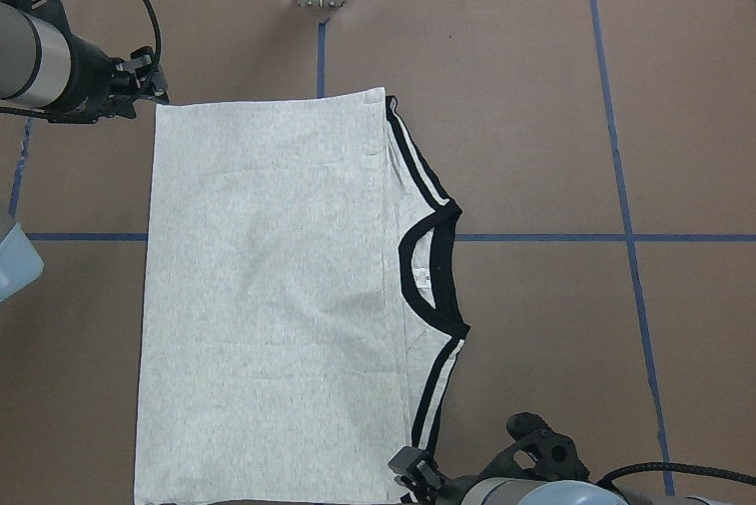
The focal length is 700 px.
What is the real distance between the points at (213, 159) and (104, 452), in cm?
39.8
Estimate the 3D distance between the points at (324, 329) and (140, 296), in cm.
23.2
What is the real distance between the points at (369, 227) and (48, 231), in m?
0.411
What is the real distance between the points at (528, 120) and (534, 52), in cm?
12.1
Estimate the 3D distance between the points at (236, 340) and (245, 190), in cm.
20.9
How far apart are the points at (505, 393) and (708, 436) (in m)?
0.239
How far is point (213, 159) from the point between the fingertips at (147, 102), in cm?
13.9
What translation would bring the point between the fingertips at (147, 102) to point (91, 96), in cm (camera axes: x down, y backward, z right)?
4.1, 14.7, -1.2
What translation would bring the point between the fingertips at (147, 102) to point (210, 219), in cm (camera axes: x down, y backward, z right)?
12.0, -9.6, 5.5
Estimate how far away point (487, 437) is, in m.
0.816
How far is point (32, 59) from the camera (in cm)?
56.8
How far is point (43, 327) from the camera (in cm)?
85.4
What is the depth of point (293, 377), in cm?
82.6
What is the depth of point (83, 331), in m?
0.853
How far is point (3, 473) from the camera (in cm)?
79.0
